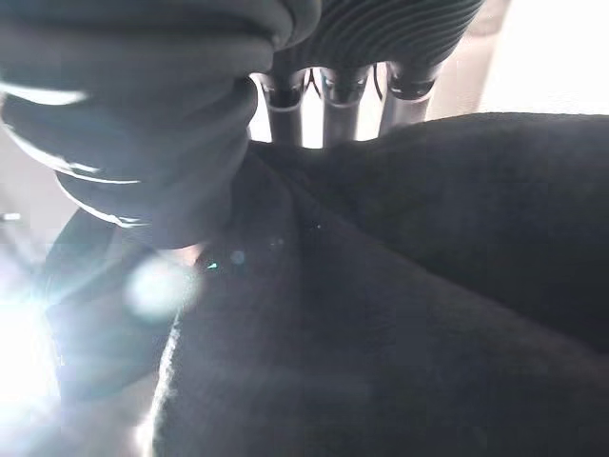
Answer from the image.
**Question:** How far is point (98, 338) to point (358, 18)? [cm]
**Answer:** 11 cm

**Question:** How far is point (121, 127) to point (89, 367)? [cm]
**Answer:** 8 cm

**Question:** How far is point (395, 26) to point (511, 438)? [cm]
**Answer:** 8 cm

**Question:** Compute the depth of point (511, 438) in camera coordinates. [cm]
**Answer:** 3 cm

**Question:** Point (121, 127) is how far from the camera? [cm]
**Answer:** 3 cm

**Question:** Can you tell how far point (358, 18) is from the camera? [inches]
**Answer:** 3 in

